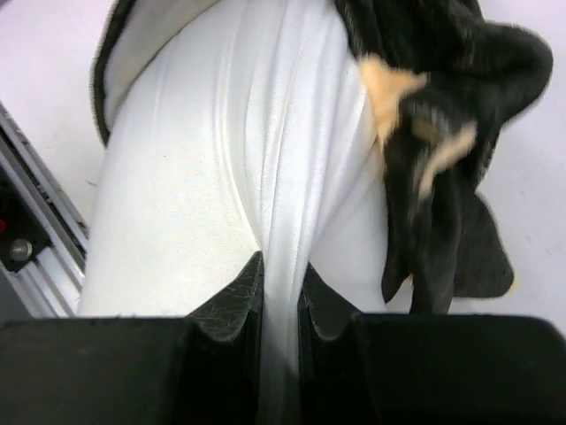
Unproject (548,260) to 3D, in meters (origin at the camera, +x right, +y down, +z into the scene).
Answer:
(0.297, 0.055, 0.382)

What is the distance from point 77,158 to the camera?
1.563 feet

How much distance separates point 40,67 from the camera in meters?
0.502

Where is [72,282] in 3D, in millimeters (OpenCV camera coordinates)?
(-276, 93, 455)

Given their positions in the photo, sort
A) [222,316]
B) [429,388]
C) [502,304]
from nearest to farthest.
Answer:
[429,388] → [222,316] → [502,304]

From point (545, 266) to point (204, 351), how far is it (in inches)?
17.96

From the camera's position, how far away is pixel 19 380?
0.030 metres

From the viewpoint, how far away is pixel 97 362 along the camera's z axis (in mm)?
31

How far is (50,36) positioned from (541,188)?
0.686 metres

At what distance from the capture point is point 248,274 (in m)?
0.114

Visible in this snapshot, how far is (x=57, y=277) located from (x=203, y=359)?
508mm

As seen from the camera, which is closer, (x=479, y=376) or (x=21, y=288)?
(x=479, y=376)

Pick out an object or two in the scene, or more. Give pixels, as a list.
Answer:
- white pillow [190, 186]

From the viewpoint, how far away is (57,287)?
457 millimetres

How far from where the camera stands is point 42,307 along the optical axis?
45.5cm

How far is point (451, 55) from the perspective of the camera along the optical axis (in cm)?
21.5

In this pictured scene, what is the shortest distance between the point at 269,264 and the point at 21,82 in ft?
1.892

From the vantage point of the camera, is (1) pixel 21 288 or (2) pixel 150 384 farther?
(1) pixel 21 288
